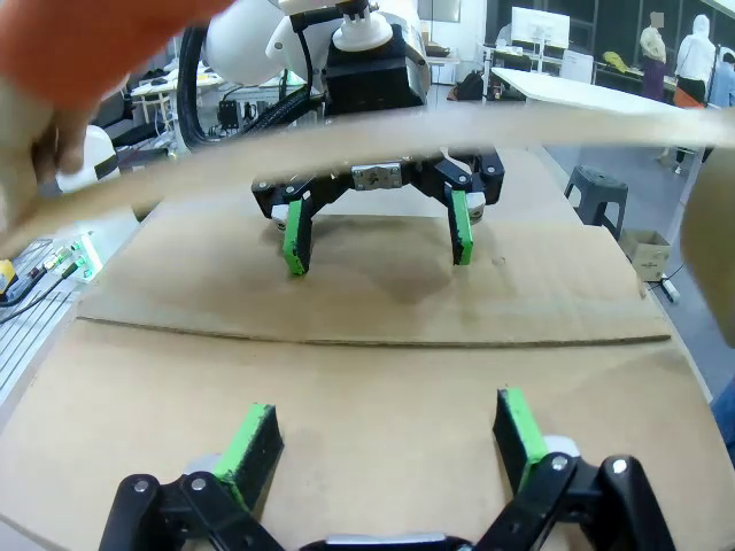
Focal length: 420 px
Would you say the surface at (652, 288) or the surface at (450, 28) is farther from the camera?
Answer:
The surface at (450, 28), I'd say.
Would you say the surface at (551, 99) or the surface at (458, 37) is farther from the camera?
Answer:
The surface at (458, 37), I'd say.
Would you say the surface at (133, 220) or the surface at (610, 199) is farther from the camera?
Answer:
The surface at (610, 199), I'd say.
Quick check: how far is the surface at (450, 28) from the surface at (458, 37)?
Answer:
Looks like 0.14m.
